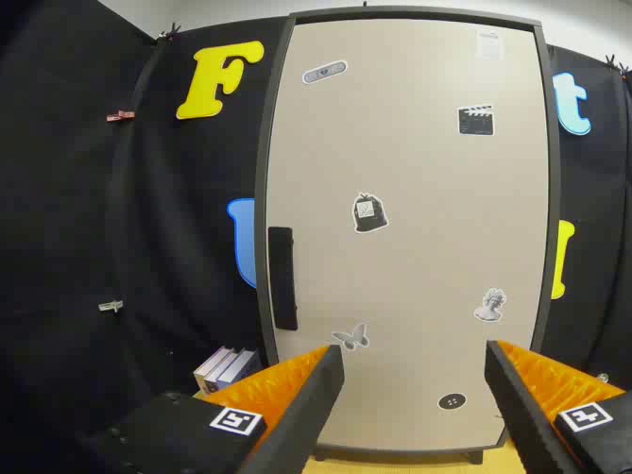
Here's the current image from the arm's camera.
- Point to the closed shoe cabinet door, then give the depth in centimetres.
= [408, 243], 34 cm
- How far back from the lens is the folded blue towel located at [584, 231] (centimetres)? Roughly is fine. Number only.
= Not visible.
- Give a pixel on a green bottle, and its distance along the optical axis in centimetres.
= Not visible.
